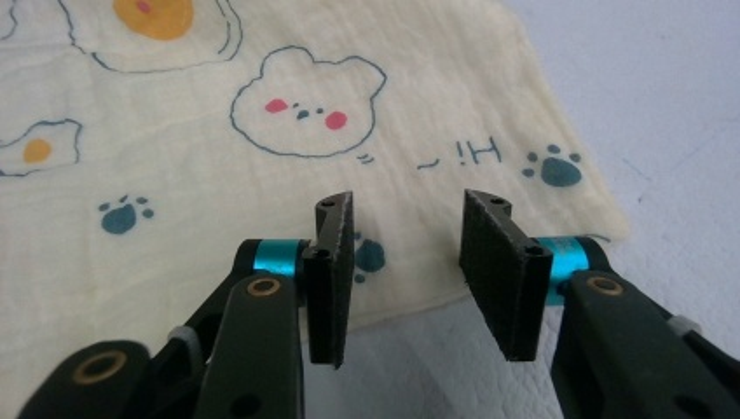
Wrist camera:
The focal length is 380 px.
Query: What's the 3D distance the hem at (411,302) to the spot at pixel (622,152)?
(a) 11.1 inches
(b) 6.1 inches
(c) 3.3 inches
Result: c
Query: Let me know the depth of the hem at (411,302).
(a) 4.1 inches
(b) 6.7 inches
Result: a
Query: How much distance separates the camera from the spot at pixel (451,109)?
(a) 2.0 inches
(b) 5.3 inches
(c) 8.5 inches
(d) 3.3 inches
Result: b
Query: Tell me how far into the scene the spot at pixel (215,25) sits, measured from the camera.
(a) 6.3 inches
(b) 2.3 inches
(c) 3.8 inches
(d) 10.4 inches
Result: a
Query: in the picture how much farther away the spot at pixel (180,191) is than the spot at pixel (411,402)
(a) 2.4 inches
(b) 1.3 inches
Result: b
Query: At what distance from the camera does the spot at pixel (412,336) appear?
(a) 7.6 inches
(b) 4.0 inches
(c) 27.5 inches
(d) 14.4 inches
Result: b
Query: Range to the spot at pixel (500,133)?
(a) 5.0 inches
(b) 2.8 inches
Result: a
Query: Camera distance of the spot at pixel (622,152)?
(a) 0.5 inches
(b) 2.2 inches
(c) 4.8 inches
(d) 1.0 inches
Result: c
